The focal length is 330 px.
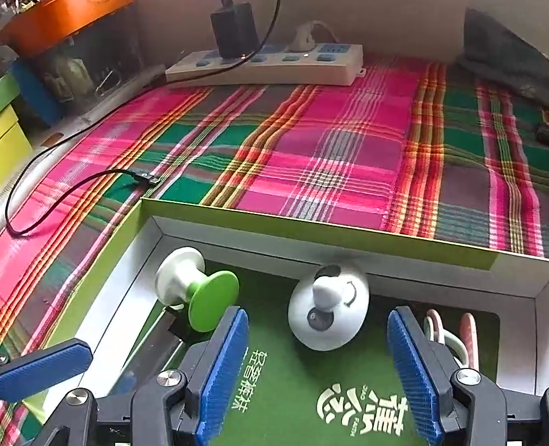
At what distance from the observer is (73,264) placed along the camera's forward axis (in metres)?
0.224

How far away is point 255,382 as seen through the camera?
0.463 ft

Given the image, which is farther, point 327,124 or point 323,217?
point 327,124

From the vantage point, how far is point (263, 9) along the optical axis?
393mm

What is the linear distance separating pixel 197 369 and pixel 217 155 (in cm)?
21.0

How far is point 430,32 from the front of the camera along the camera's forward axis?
1.053ft

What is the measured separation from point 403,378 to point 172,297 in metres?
0.117

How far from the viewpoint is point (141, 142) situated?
323 millimetres

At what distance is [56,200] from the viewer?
0.958 ft

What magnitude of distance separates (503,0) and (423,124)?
21.7 centimetres

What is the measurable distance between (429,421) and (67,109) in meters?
0.627

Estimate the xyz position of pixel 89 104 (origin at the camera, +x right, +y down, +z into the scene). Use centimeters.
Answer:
(-31.3, -19.5, 45.7)

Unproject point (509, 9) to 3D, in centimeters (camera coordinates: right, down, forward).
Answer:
(26.1, -25.5, 24.5)

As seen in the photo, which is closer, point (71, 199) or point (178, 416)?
point (178, 416)

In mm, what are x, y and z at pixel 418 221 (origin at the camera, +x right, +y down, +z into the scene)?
(88, -1, 187)

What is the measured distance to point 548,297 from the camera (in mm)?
115

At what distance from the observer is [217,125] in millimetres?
310

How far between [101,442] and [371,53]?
17.97 inches

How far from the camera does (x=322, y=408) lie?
0.127 meters

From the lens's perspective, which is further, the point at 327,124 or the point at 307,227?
the point at 327,124

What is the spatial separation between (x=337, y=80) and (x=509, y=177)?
20.2 centimetres

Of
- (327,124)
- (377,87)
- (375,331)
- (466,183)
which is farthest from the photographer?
(377,87)

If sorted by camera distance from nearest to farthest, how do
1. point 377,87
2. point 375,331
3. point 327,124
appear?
point 375,331, point 327,124, point 377,87
